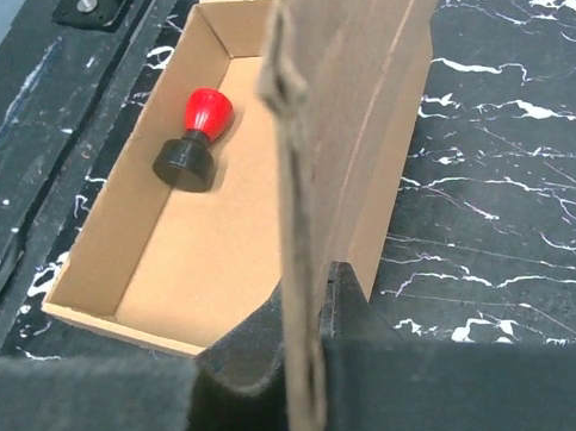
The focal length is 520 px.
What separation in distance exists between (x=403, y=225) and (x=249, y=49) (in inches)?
7.80

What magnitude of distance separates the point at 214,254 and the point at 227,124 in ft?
0.352

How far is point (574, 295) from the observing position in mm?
321

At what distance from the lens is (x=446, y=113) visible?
40.1 centimetres

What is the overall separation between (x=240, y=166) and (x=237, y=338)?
0.307 meters

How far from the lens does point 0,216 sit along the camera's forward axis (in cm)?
44.8

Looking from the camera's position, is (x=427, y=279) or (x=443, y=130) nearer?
(x=427, y=279)

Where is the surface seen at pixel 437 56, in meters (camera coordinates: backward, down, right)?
(-0.426, -0.135, 0.127)

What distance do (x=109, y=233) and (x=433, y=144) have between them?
0.243 m

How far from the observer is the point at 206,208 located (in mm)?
380

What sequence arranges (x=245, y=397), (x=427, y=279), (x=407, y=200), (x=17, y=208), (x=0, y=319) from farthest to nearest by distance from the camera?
(x=17, y=208)
(x=0, y=319)
(x=407, y=200)
(x=427, y=279)
(x=245, y=397)

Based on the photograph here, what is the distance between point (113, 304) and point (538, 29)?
15.75 inches

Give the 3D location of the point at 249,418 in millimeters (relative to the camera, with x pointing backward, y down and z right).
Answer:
(-48, 18, -3)

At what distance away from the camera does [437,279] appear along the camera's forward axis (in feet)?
1.134

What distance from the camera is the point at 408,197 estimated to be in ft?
1.235

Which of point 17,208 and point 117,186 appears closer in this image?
point 117,186

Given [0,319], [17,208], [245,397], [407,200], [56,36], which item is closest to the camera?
[245,397]

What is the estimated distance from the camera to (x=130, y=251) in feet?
1.220

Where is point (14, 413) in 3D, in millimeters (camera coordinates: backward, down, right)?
(-33, 12, -16)

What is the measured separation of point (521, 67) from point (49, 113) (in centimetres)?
41.2

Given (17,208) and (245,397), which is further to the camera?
(17,208)

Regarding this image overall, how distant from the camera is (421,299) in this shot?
34.2 cm

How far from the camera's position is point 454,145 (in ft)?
1.268
